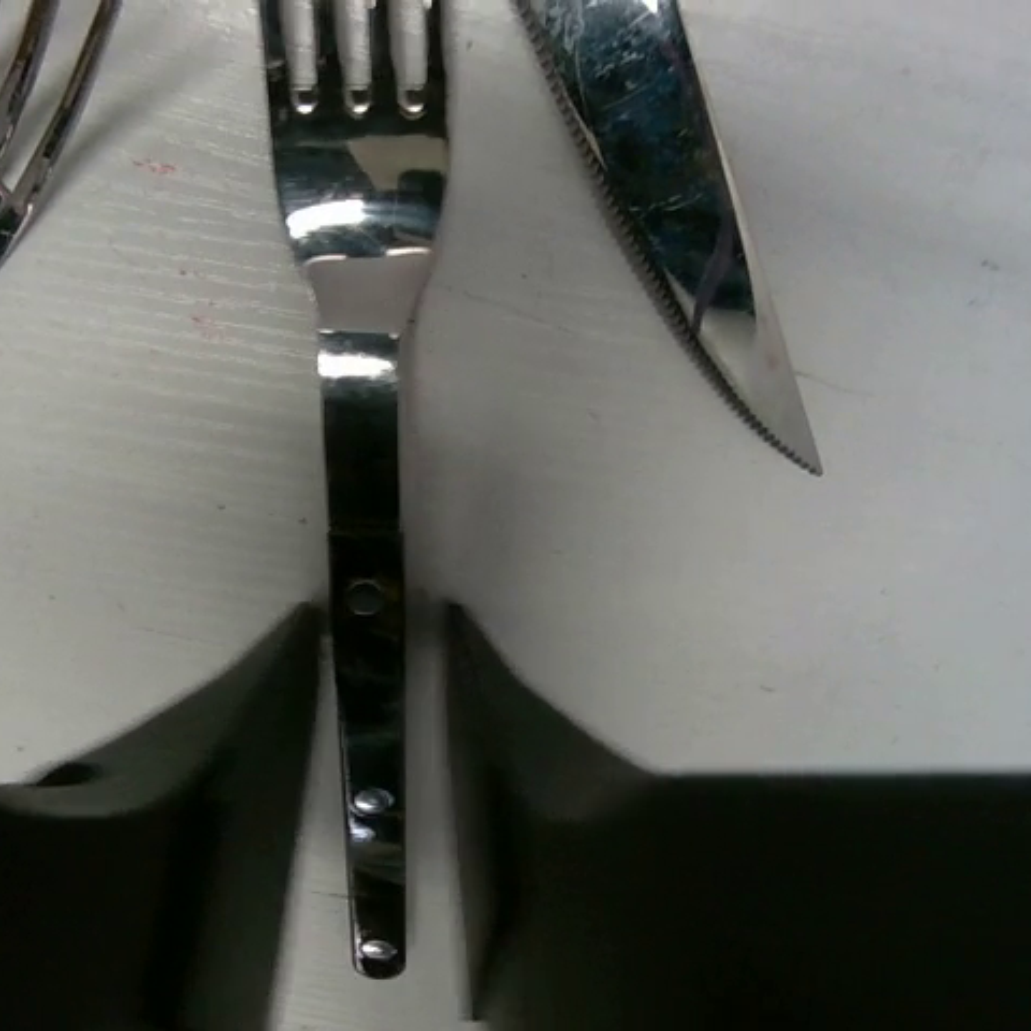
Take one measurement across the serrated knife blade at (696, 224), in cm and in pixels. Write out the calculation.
Real span ≈ 1.6 cm
Edges: (626, 255), (740, 205)
Span in pixels = √((740 - 626)² + (255 - 205)²) = 124 px
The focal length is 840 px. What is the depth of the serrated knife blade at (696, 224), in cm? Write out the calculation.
Depth = focal length × real span / span in pixels = 840 × 1.6 / 124 = 10.8 cm
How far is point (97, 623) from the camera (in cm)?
15.1
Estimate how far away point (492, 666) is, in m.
0.11
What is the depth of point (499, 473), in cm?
13.5
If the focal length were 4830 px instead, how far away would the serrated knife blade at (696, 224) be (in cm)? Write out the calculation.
Depth = focal length × real span / span in pixels = 4830 × 1.6 / 124 = 62.3 cm
